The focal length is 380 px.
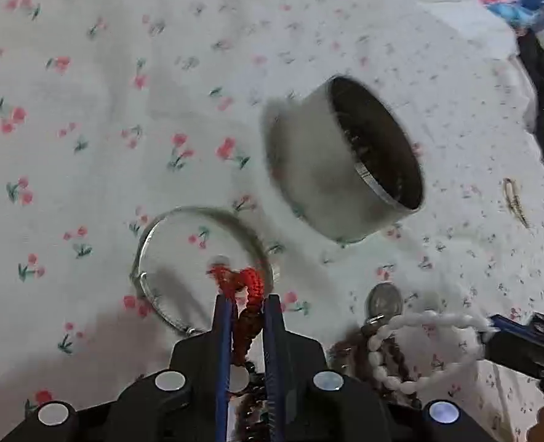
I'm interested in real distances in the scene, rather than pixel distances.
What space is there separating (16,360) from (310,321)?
14.4 centimetres

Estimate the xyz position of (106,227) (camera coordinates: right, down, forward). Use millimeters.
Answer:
(-69, 3, 148)

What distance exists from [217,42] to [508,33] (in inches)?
42.63

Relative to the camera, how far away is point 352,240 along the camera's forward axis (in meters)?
0.231

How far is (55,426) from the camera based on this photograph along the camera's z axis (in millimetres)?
61

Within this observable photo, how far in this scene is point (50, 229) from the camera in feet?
0.428

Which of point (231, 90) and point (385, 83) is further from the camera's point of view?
point (385, 83)

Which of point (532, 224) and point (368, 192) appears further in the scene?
point (532, 224)

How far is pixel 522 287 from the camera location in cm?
38.5

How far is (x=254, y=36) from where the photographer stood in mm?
238

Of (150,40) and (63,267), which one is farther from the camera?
(150,40)

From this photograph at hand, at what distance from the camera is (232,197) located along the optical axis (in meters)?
0.191

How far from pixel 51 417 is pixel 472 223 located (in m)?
0.378

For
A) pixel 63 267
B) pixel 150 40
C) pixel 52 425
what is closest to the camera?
pixel 52 425

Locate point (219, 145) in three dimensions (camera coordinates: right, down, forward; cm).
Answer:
(-2.7, -3.9, 19.1)

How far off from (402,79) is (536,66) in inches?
35.14

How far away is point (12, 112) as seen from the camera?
0.409 ft

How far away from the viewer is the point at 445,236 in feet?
1.024

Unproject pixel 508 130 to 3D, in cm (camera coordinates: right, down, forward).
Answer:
(47.2, -17.3, 63.2)

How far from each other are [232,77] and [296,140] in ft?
0.174

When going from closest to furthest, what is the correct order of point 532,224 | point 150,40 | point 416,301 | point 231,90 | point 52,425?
point 52,425 → point 150,40 → point 231,90 → point 416,301 → point 532,224

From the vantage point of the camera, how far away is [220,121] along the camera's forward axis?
7.63 inches

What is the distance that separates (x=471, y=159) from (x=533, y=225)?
0.710 ft
